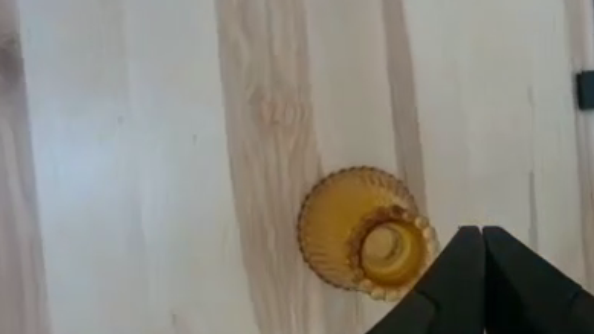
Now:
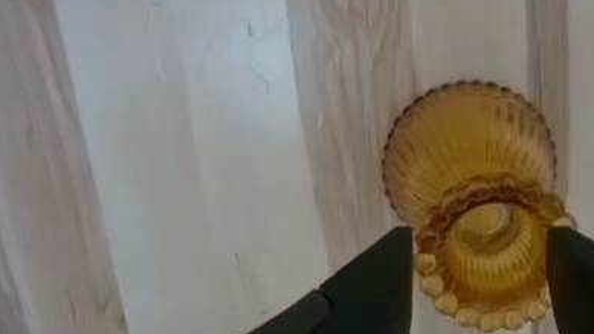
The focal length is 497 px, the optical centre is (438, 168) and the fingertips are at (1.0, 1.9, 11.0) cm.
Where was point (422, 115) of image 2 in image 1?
[328, 192]
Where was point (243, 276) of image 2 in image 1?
[179, 331]
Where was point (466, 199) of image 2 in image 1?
[362, 229]
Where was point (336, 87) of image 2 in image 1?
[261, 177]
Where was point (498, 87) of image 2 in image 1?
[378, 170]
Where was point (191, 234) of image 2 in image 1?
[132, 300]
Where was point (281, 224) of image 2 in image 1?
[214, 286]
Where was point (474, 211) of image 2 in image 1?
[370, 236]
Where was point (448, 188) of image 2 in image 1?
[351, 228]
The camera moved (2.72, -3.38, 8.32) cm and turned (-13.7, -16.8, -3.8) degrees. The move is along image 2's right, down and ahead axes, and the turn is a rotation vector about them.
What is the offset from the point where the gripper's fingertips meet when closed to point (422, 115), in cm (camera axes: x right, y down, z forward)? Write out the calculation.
Same point in image 1: (328, 192)
Lens distortion: small
With the camera's turn undone = (328, 192) rotated by (13.7, 16.8, 3.8) degrees = (478, 69)
Shift in x = 478 − 422 = 56 px
Pixels from centre = 478 − 438 = 40 px
Depth = (focal length × move right − pixels from centre × move ahead) / shift = (497 × 2.72 − 40 × 8.32) / 56 = (1351.84 − 332.8) / 56 = 1019.04 / 56 = 18.2 cm
Right of the camera = (x − centre x) × depth / focal length = (422 − 438) × 18.2 / 497 = -0.6 cm
Down from the camera = (y − centre y) × depth / focal length = (115 − 168) × 18.2 / 497 = -1.9 cm
From the fingertips = (right, down, depth) − fingertips = (-0.6, -1.9, 18.2) − (1.0, 1.9, 11.0) = (-1.6, -3.8, 7.2) cm
Would the fingertips close on that exact spot? no
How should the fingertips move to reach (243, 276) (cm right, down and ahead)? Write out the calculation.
Same point in image 1: (179, 331)
Lens distortion: small
With the camera's turn undone = (179, 331) rotated by (13.7, 16.8, 3.8) degrees = (346, 186)
Shift in x = 346 − 243 = 103 px
Pixels from centre = 346 − 438 = -92 px
Depth = (focal length × move right − pixels from centre × move ahead) / shift = (497 × 2.72 − (-92) × 8.32) / 103 = (1351.84 − (-765.44)) / 103 = 2117.28 / 103 = 20.6 cm
Right of the camera = (x − centre x) × depth / focal length = (243 − 438) × 20.6 / 497 = -8.1 cm
Down from the camera = (y − centre y) × depth / focal length = (276 − 168) × 20.6 / 497 = 4.5 cm
From the fingertips = (right, down, depth) − fingertips = (-8.1, 4.5, 20.6) − (1.0, 1.9, 11.0) = (-9.1, 2.6, 9.6) cm
Would the fingertips close on that exact spot? no
